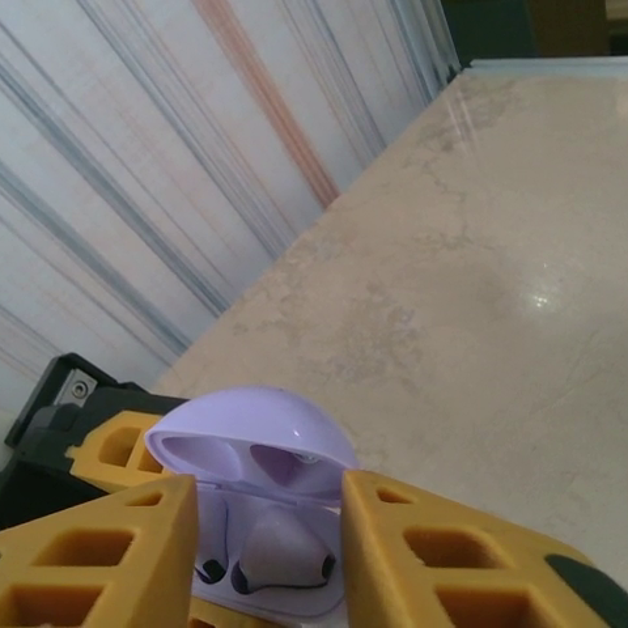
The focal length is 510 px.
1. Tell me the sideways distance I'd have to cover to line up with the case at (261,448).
left: 0.3 cm
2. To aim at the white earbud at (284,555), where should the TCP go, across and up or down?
right: 0.1 cm; down: 0.5 cm
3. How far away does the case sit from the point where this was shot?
9.6 cm
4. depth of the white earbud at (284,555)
9.0 cm
